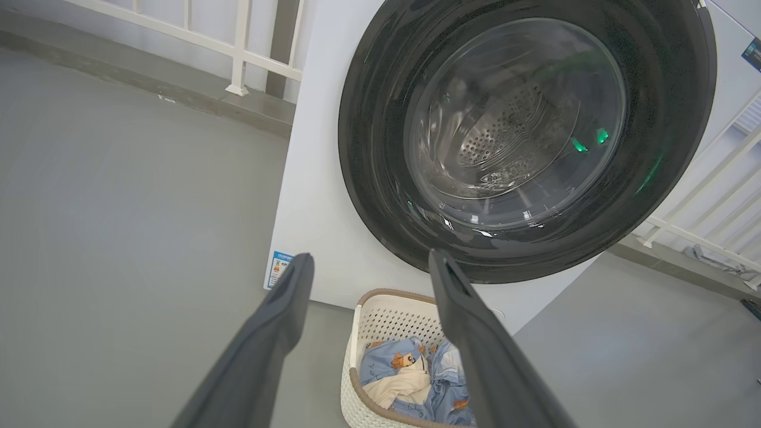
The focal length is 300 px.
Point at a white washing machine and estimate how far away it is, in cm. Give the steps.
Location: (500, 120)
Edges: (294, 119), (678, 178)
Span in the image = sqrt((678 - 294)^2 + (178 - 119)^2) = 389 px
Physical span ≈ 51.1 cm
Depth = focal length * physical span / span in the image = 300 * 51.1 / 389 = 39.4 cm
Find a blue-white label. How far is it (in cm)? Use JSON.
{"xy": [278, 256], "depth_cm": 51.6}
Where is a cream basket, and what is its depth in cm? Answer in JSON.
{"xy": [395, 314], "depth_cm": 55.9}
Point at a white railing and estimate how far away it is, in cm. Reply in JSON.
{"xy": [236, 51], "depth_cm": 103.0}
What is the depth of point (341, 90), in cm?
36.1
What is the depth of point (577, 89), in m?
0.385
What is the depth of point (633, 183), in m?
0.394
